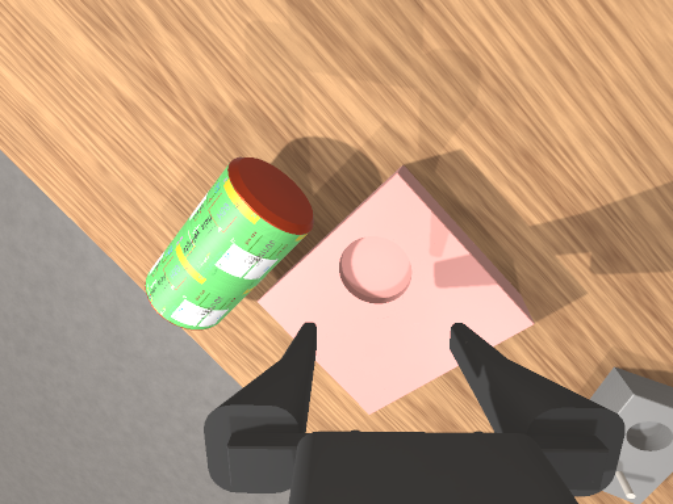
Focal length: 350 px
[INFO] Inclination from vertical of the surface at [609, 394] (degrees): 0
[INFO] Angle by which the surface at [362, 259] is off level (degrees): 0
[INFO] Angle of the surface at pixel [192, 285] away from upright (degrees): 82
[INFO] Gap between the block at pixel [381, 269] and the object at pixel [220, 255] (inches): 0.3
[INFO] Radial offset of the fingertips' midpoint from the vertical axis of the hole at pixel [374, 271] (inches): 0.7
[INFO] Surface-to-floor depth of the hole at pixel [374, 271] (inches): 0.3
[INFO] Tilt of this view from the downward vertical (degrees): 26
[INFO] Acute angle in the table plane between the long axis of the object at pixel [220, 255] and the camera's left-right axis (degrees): 47
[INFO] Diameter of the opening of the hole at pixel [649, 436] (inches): 1.0
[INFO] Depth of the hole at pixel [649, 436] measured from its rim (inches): 0.4
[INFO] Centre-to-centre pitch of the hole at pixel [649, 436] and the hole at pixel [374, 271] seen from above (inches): 8.1
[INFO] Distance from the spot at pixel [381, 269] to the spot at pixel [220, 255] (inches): 4.0
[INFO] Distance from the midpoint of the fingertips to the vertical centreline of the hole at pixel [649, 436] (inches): 7.4
